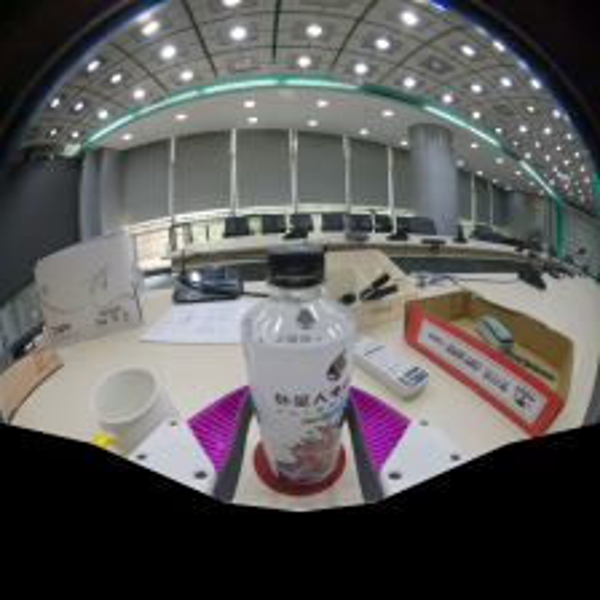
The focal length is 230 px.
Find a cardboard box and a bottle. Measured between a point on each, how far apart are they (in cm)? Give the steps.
Cardboard box: at (443, 328), depth: about 30.4 cm
Bottle: at (298, 341), depth: about 10.5 cm
Difference across the image: about 21.6 cm
Depth difference = 30.4 - 10.5 = 19.9 cm
Distance = sqrt(difference across the image^2 + depth difference^2) = sqrt(21.6^2 + 19.9^2) = 29.4 cm
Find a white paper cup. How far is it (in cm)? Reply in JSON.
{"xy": [127, 405], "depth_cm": 17.5}
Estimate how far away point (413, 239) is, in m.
1.965
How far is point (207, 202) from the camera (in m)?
4.481
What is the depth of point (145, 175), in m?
3.747
